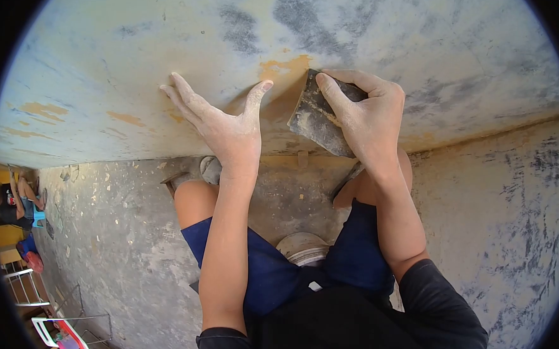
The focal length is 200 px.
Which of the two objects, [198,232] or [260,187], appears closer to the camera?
[198,232]

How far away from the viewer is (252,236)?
0.39 meters

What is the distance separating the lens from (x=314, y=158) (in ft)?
2.83

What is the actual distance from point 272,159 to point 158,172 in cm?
58.9

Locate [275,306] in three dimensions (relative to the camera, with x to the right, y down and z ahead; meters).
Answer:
(-0.010, 0.266, 0.328)

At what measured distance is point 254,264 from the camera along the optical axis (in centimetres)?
34.6

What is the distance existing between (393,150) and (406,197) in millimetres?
85

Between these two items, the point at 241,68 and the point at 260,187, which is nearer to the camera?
the point at 241,68

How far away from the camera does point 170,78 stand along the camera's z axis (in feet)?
0.68

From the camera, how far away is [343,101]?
0.622 ft

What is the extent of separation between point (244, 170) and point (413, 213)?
263 millimetres

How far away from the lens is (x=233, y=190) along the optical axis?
0.868ft

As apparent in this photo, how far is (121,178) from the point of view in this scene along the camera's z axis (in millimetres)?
834

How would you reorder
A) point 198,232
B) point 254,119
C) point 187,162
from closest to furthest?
point 254,119, point 198,232, point 187,162

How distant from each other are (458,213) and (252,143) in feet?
2.23

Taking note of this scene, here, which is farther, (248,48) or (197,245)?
(197,245)

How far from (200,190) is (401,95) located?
13.38 inches

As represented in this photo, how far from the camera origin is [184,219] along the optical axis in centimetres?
32.0

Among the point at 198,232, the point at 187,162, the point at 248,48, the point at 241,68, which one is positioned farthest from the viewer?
the point at 187,162

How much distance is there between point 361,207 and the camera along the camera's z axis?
416mm

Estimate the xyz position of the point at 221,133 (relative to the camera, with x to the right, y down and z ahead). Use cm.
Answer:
(-7.2, -5.1, 23.1)

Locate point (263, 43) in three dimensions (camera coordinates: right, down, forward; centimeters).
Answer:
(-1.8, -13.9, 17.1)

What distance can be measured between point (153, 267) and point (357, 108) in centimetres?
115.5
